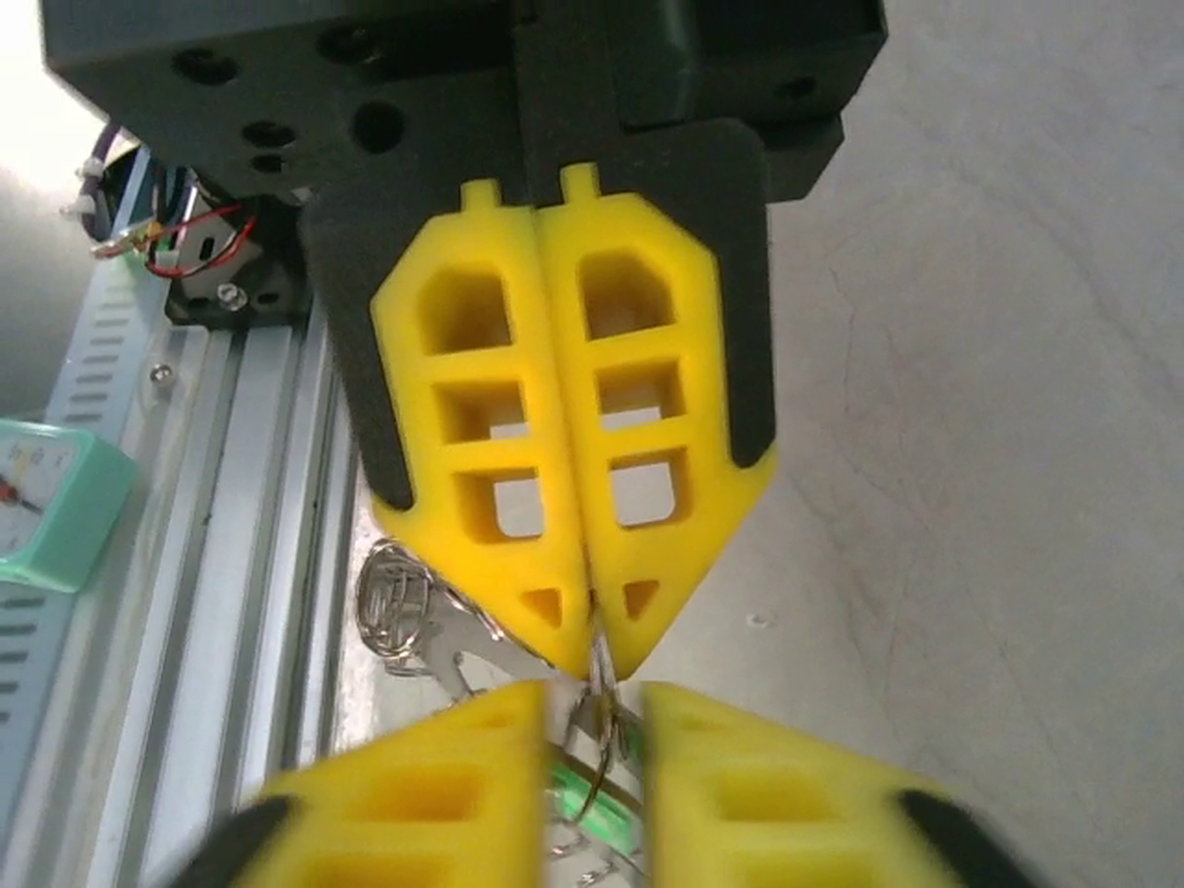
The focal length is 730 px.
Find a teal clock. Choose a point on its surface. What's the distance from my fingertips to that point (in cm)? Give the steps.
Where the fingertips would meet: at (595, 720), depth ≈ 9.3 cm
Teal clock: at (45, 500), depth ≈ 28.1 cm
Forward = object depth - fingertip depth = 28.1 - 9.3 = 18.8 cm
Right of the fingertips ≈ -21.2 cm
Down from the fingertips ≈ -1.4 cm
Total distance = √(forward² + right² + down²) = √(18.8² + (-21.2)² + (-1.4)²) = 28.4 cm
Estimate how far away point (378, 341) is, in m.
0.085
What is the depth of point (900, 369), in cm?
33.3
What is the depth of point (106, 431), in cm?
32.9
